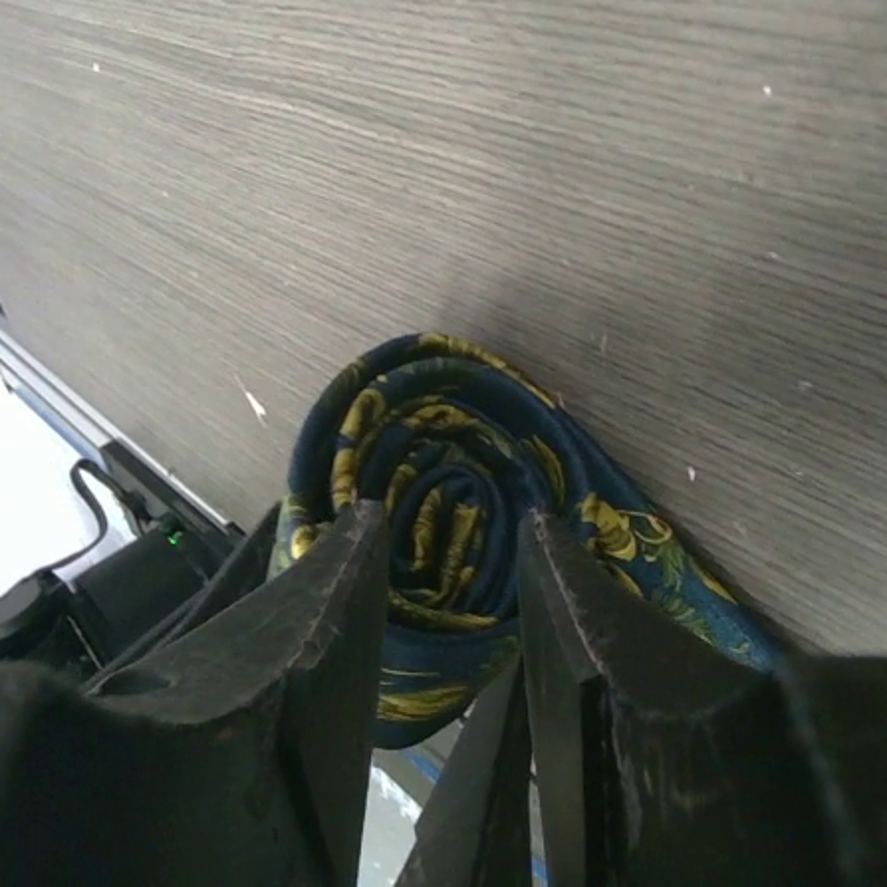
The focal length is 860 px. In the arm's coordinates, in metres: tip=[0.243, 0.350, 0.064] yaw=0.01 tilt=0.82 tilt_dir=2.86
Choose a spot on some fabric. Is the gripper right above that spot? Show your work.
Fabric: at (433, 435)
Going straight down, the gripper lands at: (632, 401)
Offset right in the picture: about -0.028 m
Offset up in the picture: about -0.008 m
Picture right, in the arm's axes = (cos(yaw), sin(yaw)) = (cos(0.01), sin(0.01)) = (1.000, 0.010)
Picture up, in the arm's axes = (-sin(yaw), cos(yaw)) = (-0.010, 1.000)
Move = offset right * picture right + offset up * picture up = -0.028 * (1.000, 0.010) + (-0.008) * (-0.010, 1.000) = (-0.028, -0.008) m
Target = tip + move = (0.243, 0.350) + (-0.028, -0.008) = (0.215, 0.342) m
Distance to move = sqrt((-0.028)^2 + (-0.008)^2) = 0.029 m
Lined up (within 0.02 m)? 0.029 >= 0.02, so no
